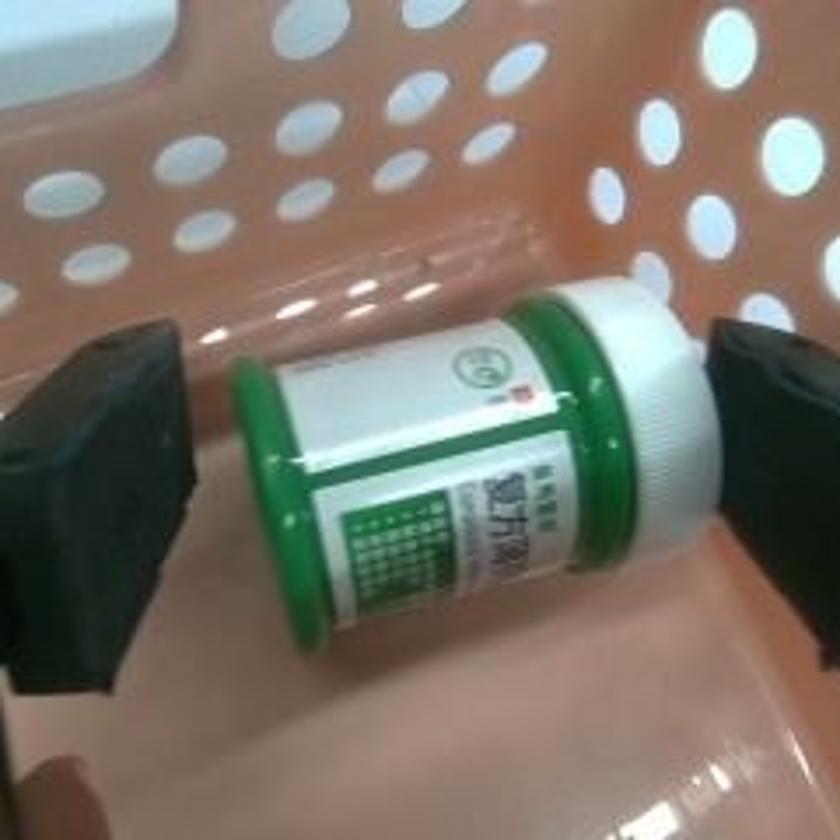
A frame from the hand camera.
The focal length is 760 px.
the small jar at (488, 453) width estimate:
3.2 centimetres
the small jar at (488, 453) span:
5.3 centimetres
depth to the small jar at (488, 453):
8.7 centimetres
